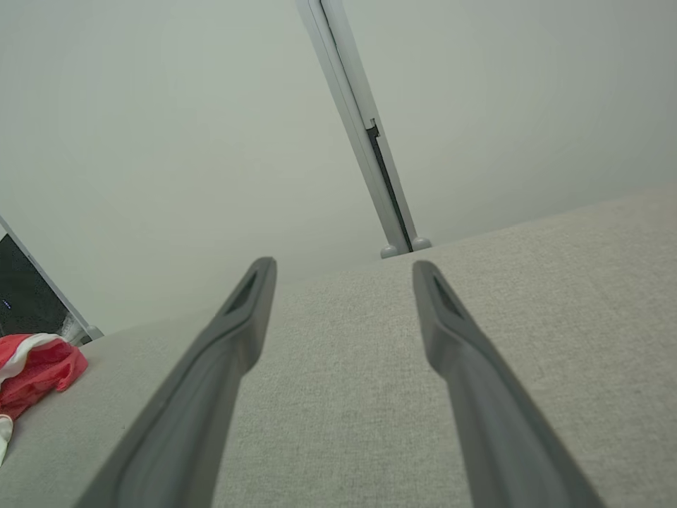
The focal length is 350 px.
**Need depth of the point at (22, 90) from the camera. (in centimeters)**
Roughly 73.1 cm

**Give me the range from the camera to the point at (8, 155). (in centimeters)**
Roughly 82.1 cm

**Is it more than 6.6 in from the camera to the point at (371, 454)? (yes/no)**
Yes

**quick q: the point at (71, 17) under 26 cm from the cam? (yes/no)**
No

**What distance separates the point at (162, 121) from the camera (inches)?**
Roughly 27.6 in

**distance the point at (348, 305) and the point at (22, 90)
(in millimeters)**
Roughly 883 mm

